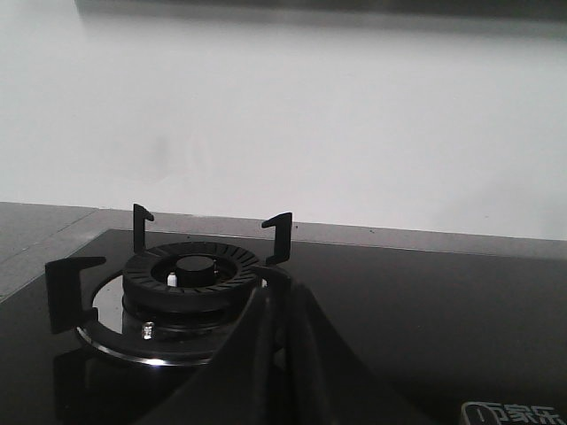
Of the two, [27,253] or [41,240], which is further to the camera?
[41,240]

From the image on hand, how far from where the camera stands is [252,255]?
1.235ft

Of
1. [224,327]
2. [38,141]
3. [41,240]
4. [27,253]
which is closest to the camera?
[224,327]

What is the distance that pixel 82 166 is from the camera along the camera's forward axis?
1.992 feet

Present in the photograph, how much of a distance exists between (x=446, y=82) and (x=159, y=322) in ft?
1.490

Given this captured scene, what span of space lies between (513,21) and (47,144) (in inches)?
24.58

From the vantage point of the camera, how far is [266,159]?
591 mm

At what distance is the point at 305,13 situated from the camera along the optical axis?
544 mm

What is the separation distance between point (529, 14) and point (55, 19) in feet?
1.932

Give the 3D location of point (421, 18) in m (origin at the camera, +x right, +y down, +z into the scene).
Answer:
(0.169, -0.218, 0.544)

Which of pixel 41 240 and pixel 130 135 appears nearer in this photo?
pixel 41 240

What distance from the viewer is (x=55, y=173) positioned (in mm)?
611

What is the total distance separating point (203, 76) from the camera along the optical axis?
569mm

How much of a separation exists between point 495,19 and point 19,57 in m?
0.604

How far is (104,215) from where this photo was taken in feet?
1.963

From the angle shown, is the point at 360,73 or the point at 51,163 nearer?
the point at 360,73

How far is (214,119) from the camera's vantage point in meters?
0.582

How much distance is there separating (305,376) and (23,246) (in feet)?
1.625

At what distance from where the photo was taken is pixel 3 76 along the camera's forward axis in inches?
22.80

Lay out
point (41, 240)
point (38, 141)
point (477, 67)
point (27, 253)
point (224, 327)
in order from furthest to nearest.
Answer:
point (38, 141)
point (477, 67)
point (41, 240)
point (27, 253)
point (224, 327)

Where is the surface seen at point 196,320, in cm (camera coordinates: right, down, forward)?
(-6.1, 8.8, 30.6)

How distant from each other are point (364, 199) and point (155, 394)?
40.6cm

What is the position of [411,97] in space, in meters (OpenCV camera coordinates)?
(0.164, -0.125, 0.567)
